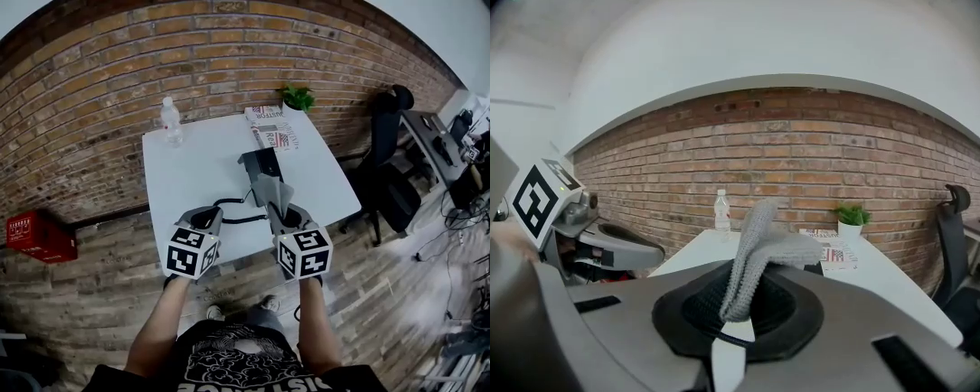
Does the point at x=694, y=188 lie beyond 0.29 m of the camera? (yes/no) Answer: yes
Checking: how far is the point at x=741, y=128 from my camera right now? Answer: 0.604 m
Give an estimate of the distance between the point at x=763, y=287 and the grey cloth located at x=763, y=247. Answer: 0.028 m
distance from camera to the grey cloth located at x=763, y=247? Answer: 0.094 m
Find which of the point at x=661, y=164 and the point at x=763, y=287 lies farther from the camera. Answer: the point at x=661, y=164
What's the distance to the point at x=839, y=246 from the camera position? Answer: 0.413 m
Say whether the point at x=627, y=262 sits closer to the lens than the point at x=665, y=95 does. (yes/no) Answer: yes
